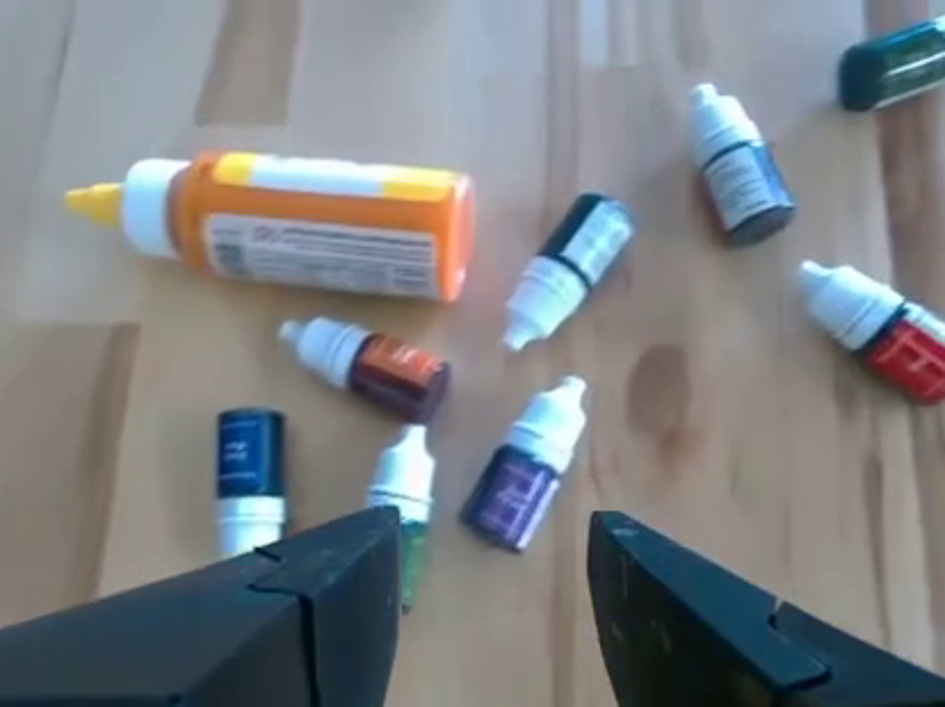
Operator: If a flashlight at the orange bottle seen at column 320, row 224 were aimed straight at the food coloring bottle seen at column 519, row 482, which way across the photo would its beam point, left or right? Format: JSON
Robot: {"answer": "right"}
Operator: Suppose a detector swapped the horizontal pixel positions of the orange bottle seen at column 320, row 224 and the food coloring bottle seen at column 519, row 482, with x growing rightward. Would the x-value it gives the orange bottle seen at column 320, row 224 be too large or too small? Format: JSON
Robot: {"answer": "too large"}
